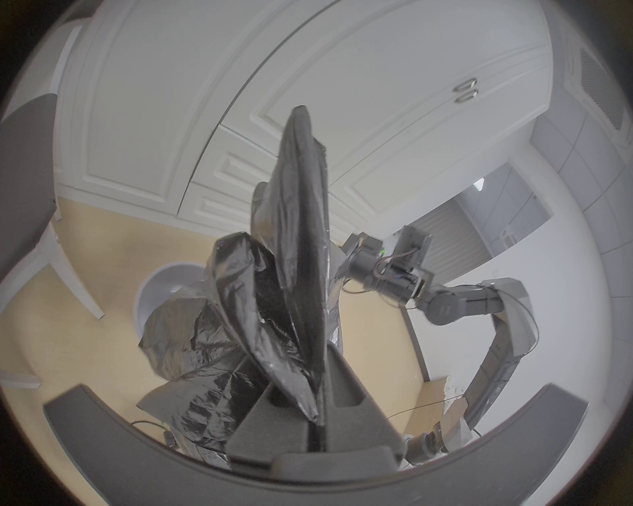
**Question:** Quick one: depth of pixel column 222, row 189? (in centimeters) A rough figure will do.
**Answer:** 46 centimeters

**Question:** How far is pixel column 392, row 155 from where the picture was taken? (in centimeters) A rough figure will do.
**Answer:** 51 centimeters

**Question:** pixel column 427, row 124 vs pixel column 184, row 132, which is further away
**Answer:** Pixel column 427, row 124

**Question:** what is distance of pixel column 243, row 176 to the camera
(in centimeters) A rough figure will do.
**Answer:** 44 centimeters

**Question:** From the camera's point of view, is pixel column 361, row 319 more than 200 centimeters away?
**Answer:** No

**Question:** From this vantage point, how far off is pixel column 205, row 168? (in centimeters) A rough figure will do.
**Answer:** 38 centimeters

**Question:** dist pixel column 243, row 176 to pixel column 427, row 124? (in centimeters) A rough figure will do.
**Answer:** 60 centimeters

